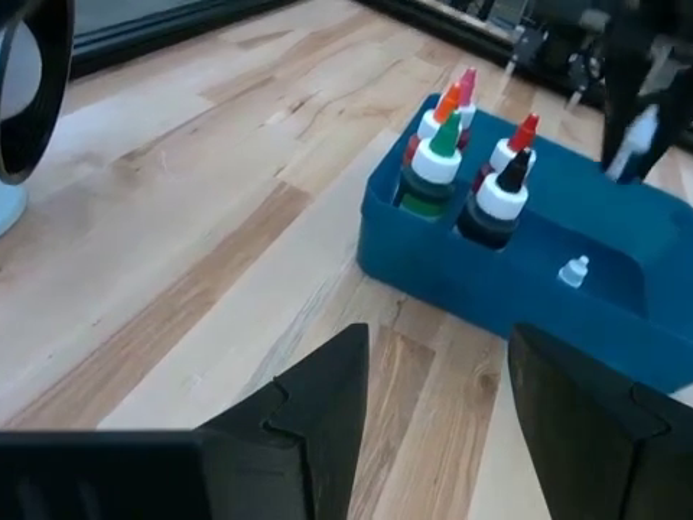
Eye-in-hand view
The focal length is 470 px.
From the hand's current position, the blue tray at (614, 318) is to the right.
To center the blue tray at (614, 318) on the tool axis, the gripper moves 11.7 centimeters to the right and 7.0 centimeters down.
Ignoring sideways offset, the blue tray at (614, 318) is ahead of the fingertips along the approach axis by 15.4 centimeters.
